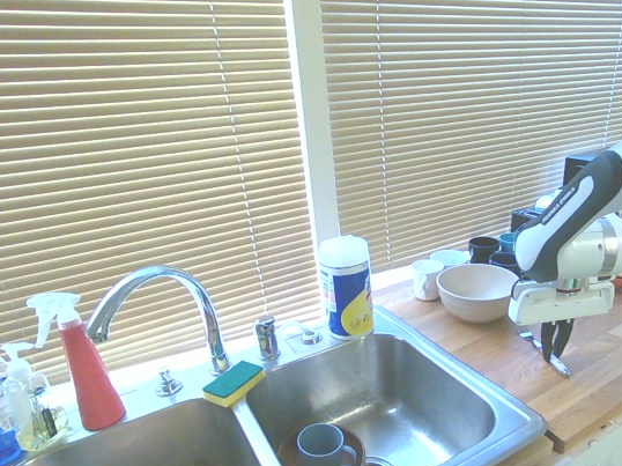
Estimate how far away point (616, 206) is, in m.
0.552
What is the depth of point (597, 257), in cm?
67.5
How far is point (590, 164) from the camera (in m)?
0.563
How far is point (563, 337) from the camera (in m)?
0.880
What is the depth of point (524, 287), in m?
0.824
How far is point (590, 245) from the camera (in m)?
0.673
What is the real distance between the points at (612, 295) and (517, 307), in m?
0.185
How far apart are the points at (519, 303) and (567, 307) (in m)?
0.098
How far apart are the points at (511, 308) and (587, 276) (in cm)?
16.9
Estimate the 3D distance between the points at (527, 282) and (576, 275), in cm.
13.6
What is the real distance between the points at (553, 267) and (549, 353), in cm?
28.3
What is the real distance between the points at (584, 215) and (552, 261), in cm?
10.7
